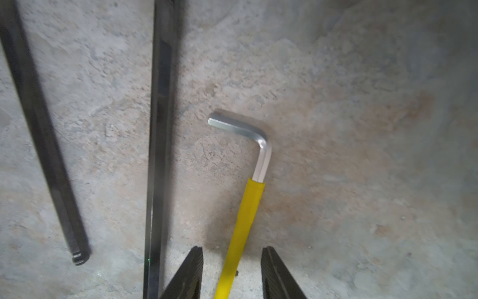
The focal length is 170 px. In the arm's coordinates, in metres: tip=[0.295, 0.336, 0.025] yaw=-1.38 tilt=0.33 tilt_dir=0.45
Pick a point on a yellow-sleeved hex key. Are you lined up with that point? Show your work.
Yellow-sleeved hex key: pixel (248, 212)
Where the gripper would land: (234, 249)
Gap right in the image ≈ 0.008 m
Gap up in the image ≈ 0.022 m
Image right, in the arm's axes = (cos(yaw), sin(yaw)) = (cos(-1.38), sin(-1.38)) = (0.190, -0.982)
Image up, in the arm's axes = (-sin(yaw), cos(yaw)) = (0.982, 0.190)
Move = gap right × image right + gap up × image up = 0.008 × (0.190, -0.982) + 0.022 × (0.982, 0.190) = (0.023, -0.004) m
Goal = tip + move = (0.295, 0.336) + (0.023, -0.004) = (0.318, 0.332) m
Length of the move = √(0.023² + (-0.004)²) = 0.023 m
Lined up (within 0.02 m)? 0.023 ≥ 0.02, so no
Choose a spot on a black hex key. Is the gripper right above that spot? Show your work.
Black hex key: pixel (159, 155)
Where the gripper would land: (234, 249)
Gap right in the image ≈ -0.041 m
Gap up in the image ≈ 0.051 m
Image right, in the arm's axes = (cos(yaw), sin(yaw)) = (cos(-1.38), sin(-1.38)) = (0.190, -0.982)
Image up, in the arm's axes = (-sin(yaw), cos(yaw)) = (0.982, 0.190)
Move = gap right × image right + gap up × image up = -0.041 × (0.190, -0.982) + 0.051 × (0.982, 0.190) = (0.042, 0.050) m
Goal = tip + move = (0.295, 0.336) + (0.042, 0.050) = (0.337, 0.386) m
Length of the move = √(0.042² + 0.050²) = 0.065 m
Lined up (within 0.02 m)? 0.065 ≥ 0.02, so no
